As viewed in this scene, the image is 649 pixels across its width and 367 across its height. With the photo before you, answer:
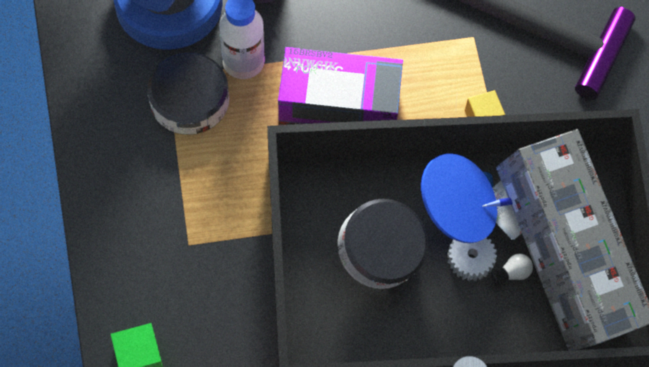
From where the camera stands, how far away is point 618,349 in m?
1.265

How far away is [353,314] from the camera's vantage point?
1349 mm

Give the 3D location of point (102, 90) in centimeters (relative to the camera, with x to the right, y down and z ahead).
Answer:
(-24.0, -10.1, 145.2)

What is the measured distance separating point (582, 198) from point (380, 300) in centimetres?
22.8

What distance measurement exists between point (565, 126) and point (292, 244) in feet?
1.004

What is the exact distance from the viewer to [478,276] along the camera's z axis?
136.4 cm

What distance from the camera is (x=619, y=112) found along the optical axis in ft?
4.496

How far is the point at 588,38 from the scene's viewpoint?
146.4 centimetres

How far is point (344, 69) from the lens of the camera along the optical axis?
1391 mm

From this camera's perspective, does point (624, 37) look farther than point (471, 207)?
Yes

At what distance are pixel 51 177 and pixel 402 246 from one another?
3.786ft

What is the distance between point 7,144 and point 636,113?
1.311 m

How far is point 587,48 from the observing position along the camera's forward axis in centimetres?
146.3

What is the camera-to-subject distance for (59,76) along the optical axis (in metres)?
1.458

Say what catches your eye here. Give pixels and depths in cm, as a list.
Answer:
- bulb (513, 269): 134.9 cm
- coaster (458, 198): 133.6 cm

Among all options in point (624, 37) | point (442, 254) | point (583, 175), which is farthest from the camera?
point (624, 37)

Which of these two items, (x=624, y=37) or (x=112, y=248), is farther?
(x=624, y=37)

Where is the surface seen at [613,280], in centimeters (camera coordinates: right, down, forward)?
(27.5, 9.3, 127.6)
